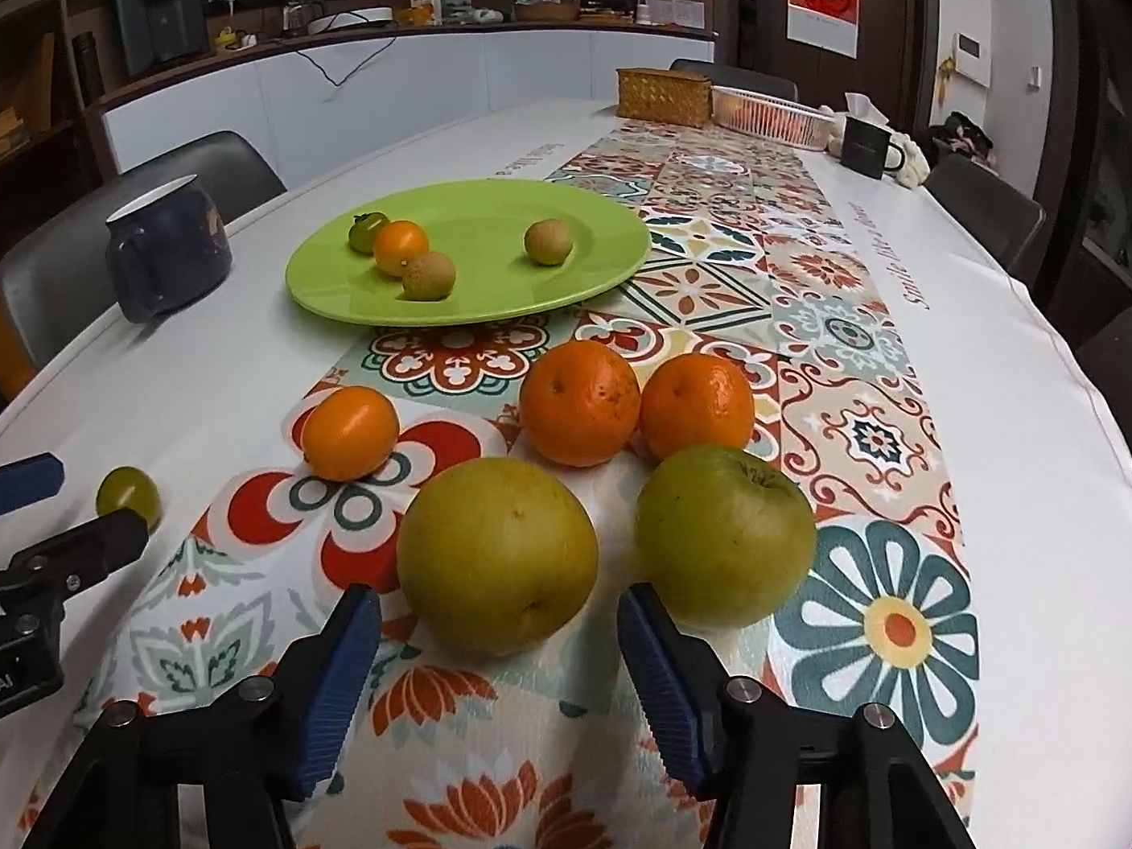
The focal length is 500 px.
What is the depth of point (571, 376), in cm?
15.2
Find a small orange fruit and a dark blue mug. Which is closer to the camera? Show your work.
Small orange fruit: pixel (578, 396), depth ≈ 14.9 cm
Dark blue mug: pixel (167, 251), depth ≈ 26.3 cm
Comparison: 14.9 < 26.3
Closer: small orange fruit
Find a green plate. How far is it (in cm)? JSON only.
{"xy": [475, 221], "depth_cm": 32.4}
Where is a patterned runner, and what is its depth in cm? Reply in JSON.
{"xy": [502, 803], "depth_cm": 10.1}
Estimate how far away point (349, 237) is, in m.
0.290
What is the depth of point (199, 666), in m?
0.126
